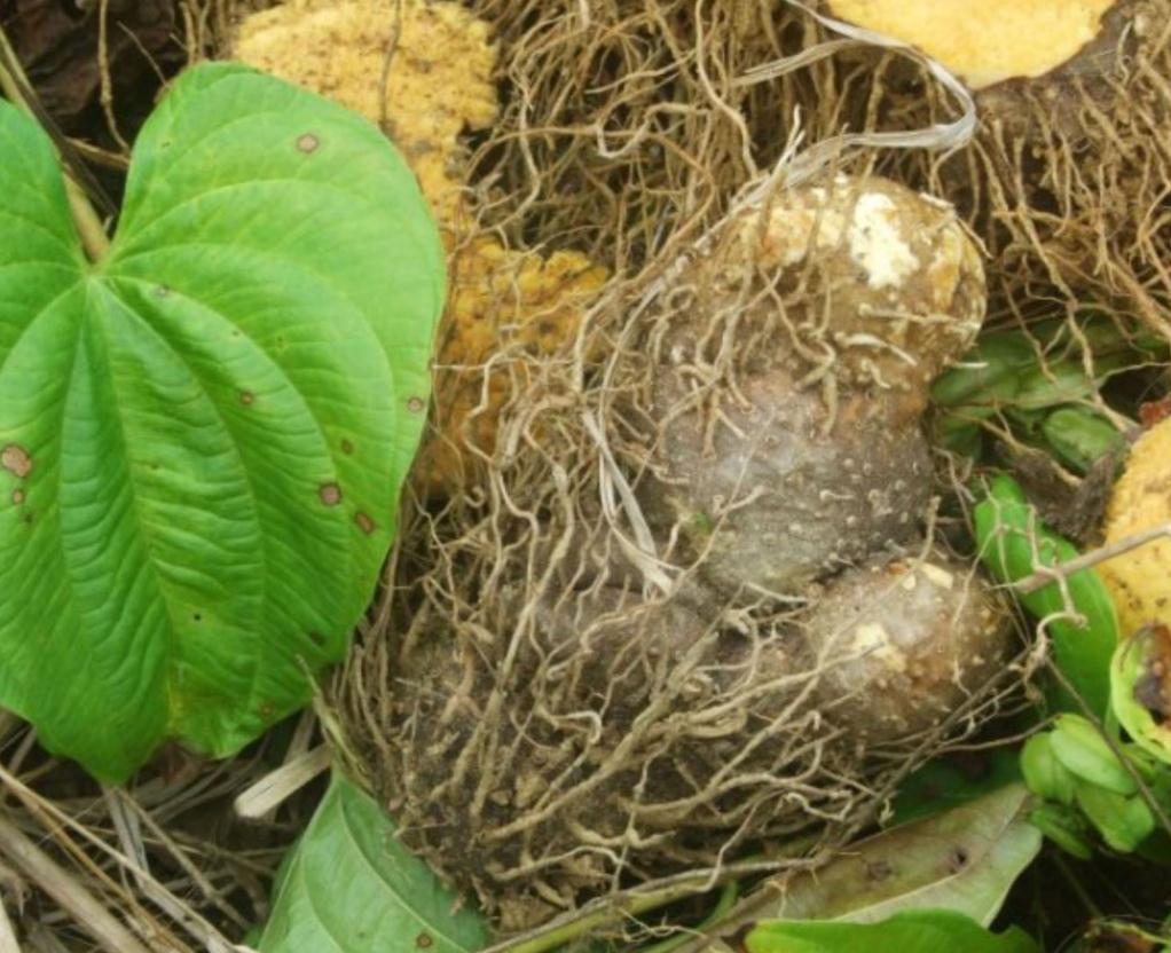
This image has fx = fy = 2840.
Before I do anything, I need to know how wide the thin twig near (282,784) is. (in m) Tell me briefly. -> Approximately 0.007 m.
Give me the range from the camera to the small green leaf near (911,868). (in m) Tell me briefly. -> Looks like 0.601 m.
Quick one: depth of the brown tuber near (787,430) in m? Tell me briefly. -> About 0.586 m from the camera.
